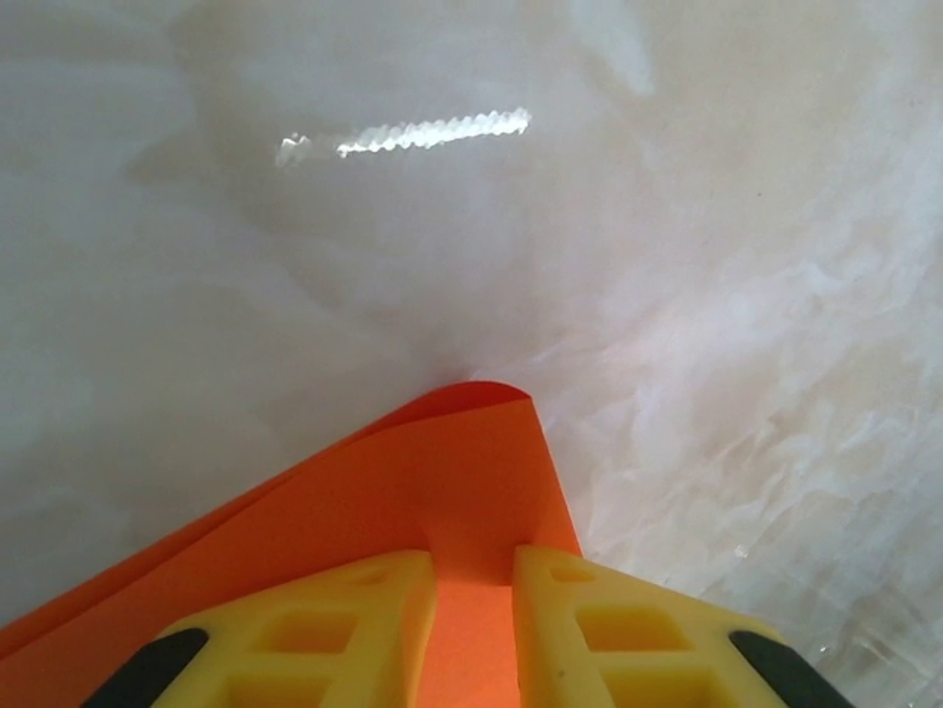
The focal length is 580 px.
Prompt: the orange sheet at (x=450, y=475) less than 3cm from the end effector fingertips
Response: Yes

